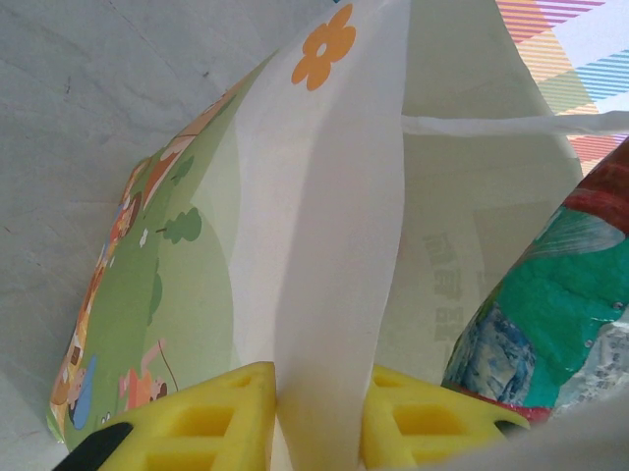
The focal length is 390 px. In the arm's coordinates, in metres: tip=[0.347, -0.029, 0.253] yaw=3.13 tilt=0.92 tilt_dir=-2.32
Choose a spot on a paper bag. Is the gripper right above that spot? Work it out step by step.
Paper bag: pixel (334, 245)
Spot straight below the gripper: (86, 334)
Error right in the picture ≈ -0.003 m
Error up in the picture ≈ 0.031 m
Picture right, in the arm's axes = (cos(yaw), sin(yaw)) = (cos(3.13), sin(3.13)) = (-1.000, 0.012)
Picture up, in the arm's axes = (-sin(yaw), cos(yaw)) = (-0.012, -1.000)
Move = error right · picture right + error up · picture up = -0.003 · (-1.000, 0.012) + 0.031 · (-0.012, -1.000) = (0.003, -0.031) m
New position = tip + move = (0.347, -0.029) + (0.003, -0.031) = (0.350, -0.060) m
Distance to move = √(0.003² + (-0.031)²) = 0.031 m
Lined up (within 0.02 m)? 0.031 ≥ 0.02, so no
